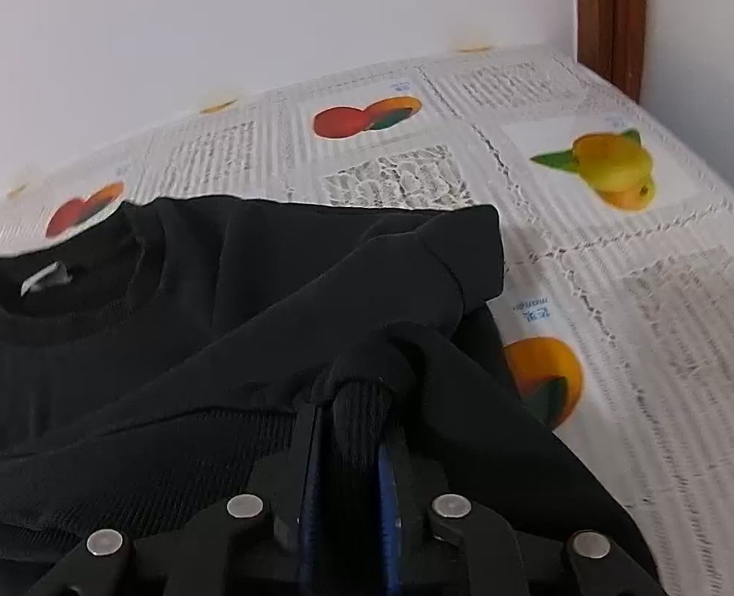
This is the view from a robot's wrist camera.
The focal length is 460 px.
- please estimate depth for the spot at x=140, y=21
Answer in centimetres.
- Depth: 31.0 centimetres.
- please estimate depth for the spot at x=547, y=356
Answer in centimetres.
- Depth: 17.4 centimetres.
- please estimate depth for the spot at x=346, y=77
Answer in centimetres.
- Depth: 37.4 centimetres.
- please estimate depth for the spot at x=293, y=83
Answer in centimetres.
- Depth: 38.6 centimetres.
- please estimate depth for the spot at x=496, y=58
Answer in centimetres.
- Depth: 35.7 centimetres.
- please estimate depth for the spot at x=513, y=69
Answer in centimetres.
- Depth: 33.5 centimetres.
